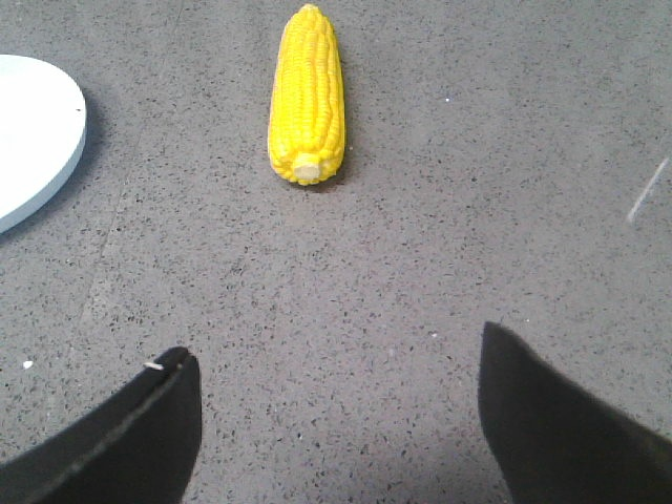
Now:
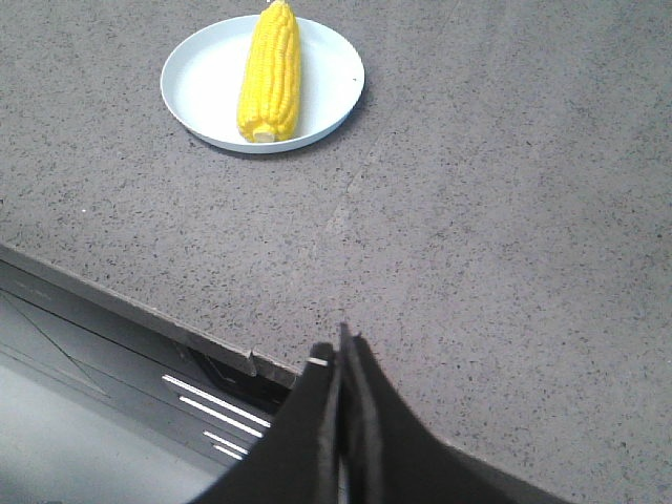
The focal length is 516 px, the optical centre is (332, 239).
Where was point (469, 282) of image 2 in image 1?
[286, 317]
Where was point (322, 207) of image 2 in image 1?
[72, 289]
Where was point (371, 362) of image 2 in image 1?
on the gripper
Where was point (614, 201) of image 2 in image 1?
[417, 157]
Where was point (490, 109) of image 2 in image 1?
[257, 96]
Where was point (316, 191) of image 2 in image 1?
[59, 271]
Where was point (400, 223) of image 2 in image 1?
[182, 272]
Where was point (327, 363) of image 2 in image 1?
on the gripper
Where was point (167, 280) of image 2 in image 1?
out of view
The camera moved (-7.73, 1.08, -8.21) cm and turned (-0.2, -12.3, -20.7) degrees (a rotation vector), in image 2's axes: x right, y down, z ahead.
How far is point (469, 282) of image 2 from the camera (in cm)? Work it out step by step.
Match in image 1: (286, 317)
Lens distortion: small
Without the rotation = (286, 317) rotated by (0.2, 12.3, 20.7) degrees = (370, 314)
Parallax in x = 370 − 469 = -99 px
Pixels from centre = 370 − 332 = 38 px
Depth = (focal length × move right − pixels from centre × move ahead) ÷ parallax = (516 × (-7.73) − 38 × (-8.21)) ÷ (-99) = (-3988.68 − (-311.98)) ÷ (-99) = -3676.7 ÷ (-99) = 37.1 cm
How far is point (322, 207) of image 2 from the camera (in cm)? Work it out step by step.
Match in image 1: (72, 289)
Lens distortion: small
Without the rotation = (72, 289) rotated by (0.2, 12.3, 20.7) degrees = (197, 215)
Parallax in x = 197 − 322 = -125 px
Pixels from centre = 197 − 332 = -135 px
Depth = (focal length × move right − pixels from centre × move ahead) ÷ parallax = (516 × (-7.73) − (-135) × (-8.21)) ÷ (-125) = (-3988.68 − 1108.35) ÷ (-125) = -5097.03 ÷ (-125) = 40.8 cm
